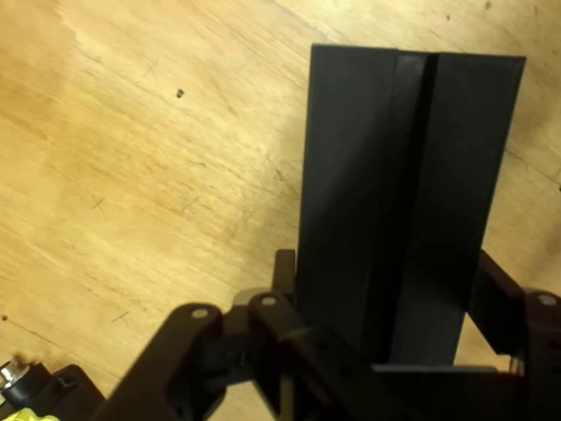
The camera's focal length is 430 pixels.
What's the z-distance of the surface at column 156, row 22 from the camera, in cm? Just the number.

27.1

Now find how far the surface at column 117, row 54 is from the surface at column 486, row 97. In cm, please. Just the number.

23.3

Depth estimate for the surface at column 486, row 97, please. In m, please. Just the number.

0.133

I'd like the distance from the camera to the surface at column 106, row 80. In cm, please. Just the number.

28.7

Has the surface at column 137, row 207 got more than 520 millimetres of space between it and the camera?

nope

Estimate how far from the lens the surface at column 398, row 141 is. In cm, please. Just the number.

15.2

